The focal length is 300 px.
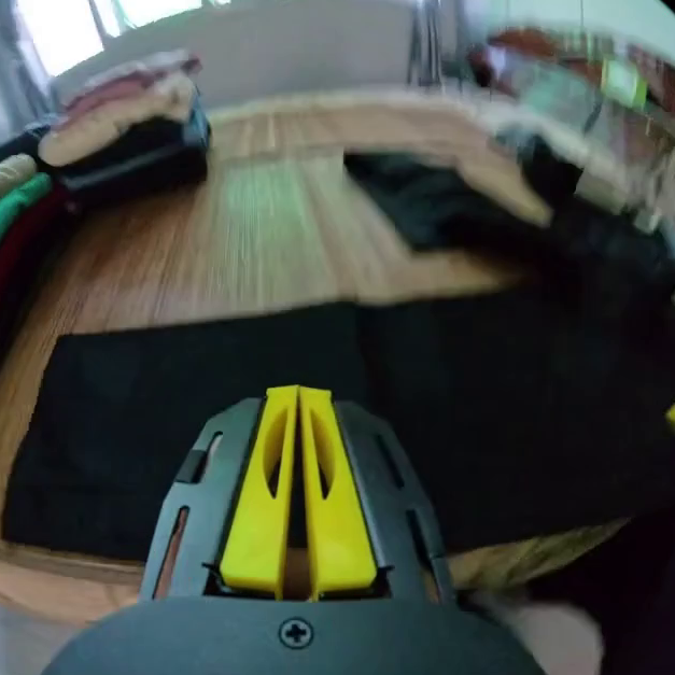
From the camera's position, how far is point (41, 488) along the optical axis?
204 mm

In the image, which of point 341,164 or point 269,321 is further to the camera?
point 341,164

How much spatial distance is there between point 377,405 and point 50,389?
0.43 metres

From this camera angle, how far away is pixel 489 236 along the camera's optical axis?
426mm

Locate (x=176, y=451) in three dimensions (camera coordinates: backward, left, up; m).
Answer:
(-0.249, 0.155, -0.105)

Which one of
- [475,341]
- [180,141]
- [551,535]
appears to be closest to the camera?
[551,535]

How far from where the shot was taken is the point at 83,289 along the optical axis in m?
0.44

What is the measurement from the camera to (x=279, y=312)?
36.8 centimetres

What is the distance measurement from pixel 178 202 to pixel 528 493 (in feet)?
2.62

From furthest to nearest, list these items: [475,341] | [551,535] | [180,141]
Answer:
[180,141] → [475,341] → [551,535]

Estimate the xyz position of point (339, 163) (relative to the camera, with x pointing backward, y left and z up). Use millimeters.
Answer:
(-692, -15, 427)

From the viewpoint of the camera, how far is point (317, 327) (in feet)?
1.15

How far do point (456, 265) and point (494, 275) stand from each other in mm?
58

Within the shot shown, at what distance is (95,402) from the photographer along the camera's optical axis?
0.28 metres

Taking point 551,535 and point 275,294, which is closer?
point 551,535

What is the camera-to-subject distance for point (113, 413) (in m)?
0.27

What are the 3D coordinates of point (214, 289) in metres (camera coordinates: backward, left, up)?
(-0.406, 0.170, 0.073)

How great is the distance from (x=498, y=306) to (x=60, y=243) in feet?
3.02

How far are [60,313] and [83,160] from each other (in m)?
0.44

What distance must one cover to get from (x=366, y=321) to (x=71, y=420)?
37.7cm

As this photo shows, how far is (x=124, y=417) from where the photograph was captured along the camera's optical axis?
26.9cm

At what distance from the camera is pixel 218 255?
1.512ft

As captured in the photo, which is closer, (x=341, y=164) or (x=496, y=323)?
(x=496, y=323)
